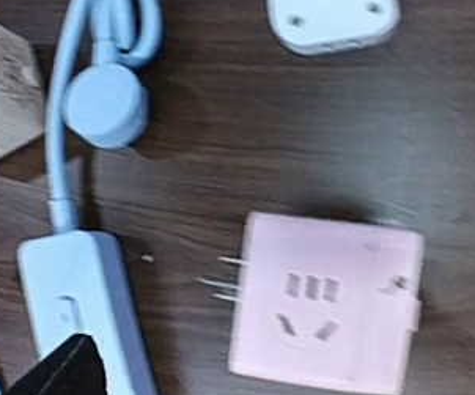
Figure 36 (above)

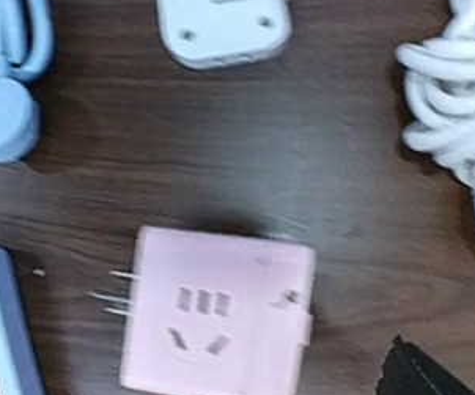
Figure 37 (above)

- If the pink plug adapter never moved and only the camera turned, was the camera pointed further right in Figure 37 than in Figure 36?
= yes
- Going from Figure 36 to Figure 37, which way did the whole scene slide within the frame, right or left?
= left
